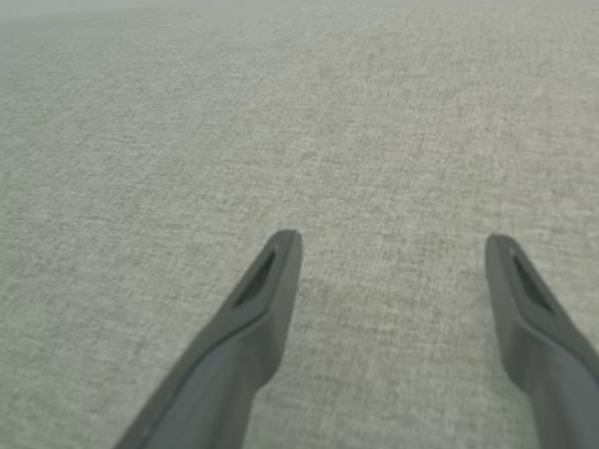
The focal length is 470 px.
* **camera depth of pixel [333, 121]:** 17 cm
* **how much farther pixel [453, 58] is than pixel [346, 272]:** 7 cm
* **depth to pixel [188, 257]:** 14 cm
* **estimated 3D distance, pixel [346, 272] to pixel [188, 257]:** 5 cm
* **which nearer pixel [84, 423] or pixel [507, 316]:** pixel [507, 316]
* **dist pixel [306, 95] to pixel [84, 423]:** 13 cm
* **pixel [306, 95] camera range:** 19 cm
